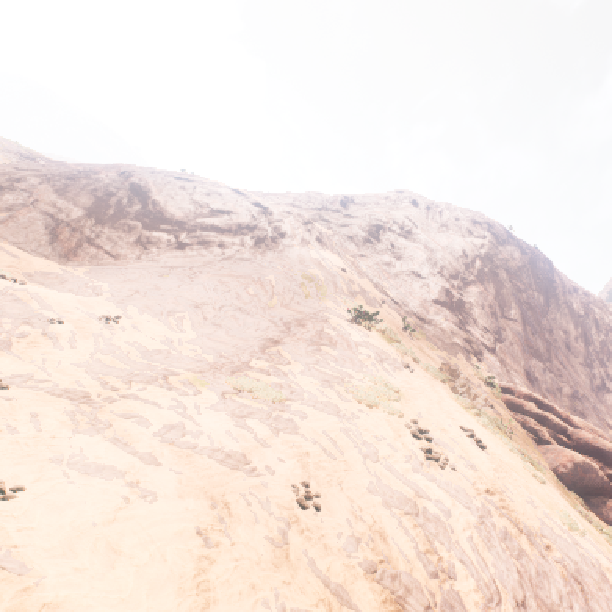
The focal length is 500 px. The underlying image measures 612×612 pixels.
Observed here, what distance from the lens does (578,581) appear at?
868cm

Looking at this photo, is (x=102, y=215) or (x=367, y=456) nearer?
(x=367, y=456)

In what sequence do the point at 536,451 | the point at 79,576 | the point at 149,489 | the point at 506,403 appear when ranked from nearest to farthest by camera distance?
the point at 79,576
the point at 149,489
the point at 536,451
the point at 506,403

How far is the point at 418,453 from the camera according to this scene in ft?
31.9

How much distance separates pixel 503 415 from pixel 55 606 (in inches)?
697

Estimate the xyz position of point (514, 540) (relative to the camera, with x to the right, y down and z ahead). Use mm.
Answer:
(3715, 4169, 8535)

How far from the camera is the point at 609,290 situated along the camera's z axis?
72.2 m

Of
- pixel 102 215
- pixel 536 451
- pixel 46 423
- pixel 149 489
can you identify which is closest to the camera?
pixel 149 489

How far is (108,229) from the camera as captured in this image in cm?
2222

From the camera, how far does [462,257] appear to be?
1343 inches

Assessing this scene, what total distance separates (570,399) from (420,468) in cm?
2906

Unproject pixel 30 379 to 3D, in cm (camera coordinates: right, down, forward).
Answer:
(-461, 125, 891)

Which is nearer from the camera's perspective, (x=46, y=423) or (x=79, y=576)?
(x=79, y=576)

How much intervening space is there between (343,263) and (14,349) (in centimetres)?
1745

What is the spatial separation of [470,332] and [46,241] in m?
21.1

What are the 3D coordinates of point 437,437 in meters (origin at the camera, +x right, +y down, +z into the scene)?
(2.96, 2.93, 10.88)

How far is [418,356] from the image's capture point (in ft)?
61.1

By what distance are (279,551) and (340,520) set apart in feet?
4.12

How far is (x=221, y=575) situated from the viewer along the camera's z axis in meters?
5.11

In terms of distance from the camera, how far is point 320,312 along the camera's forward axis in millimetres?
16768

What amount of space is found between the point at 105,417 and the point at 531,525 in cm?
798

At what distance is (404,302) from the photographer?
26.4 meters
